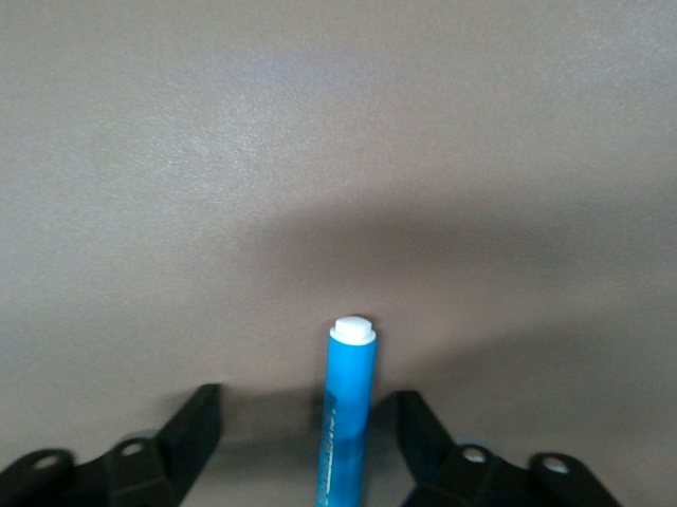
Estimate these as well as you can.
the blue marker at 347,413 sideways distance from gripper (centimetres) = right 1.3
